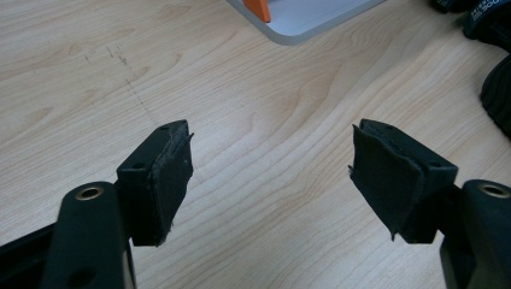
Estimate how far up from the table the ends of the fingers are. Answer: 88 millimetres
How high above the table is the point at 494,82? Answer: 20 millimetres
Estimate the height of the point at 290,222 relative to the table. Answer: 0 millimetres
